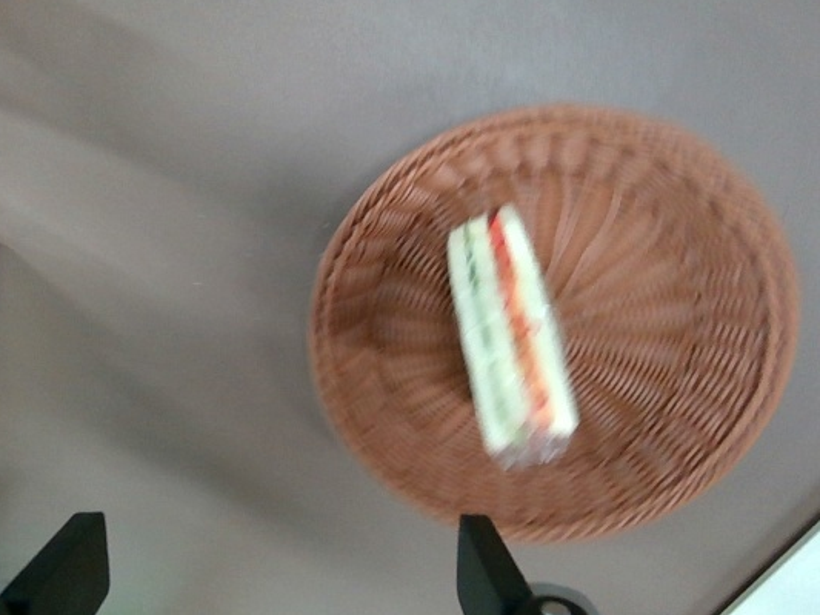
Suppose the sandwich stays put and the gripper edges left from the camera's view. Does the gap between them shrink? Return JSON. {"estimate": "no"}
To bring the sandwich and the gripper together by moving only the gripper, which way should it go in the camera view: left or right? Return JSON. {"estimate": "right"}
